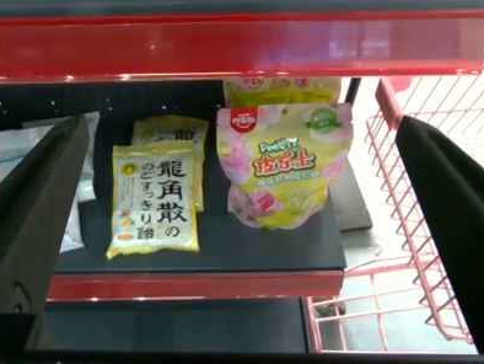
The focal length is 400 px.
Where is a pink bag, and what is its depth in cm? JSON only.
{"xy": [284, 161], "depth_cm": 54.0}
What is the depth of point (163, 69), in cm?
25.5
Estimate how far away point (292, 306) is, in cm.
95.7
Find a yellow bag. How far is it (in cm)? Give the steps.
Pixel: (156, 198)
Opposite edges: (112, 199), (200, 199)
Size in the image = 200 - 112 = 88 px
Actual size ≈ 14.1 cm
Depth = focal length * actual size / size in the image = 400 * 14.1 / 88 = 64.1 cm
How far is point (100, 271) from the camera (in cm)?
58.5
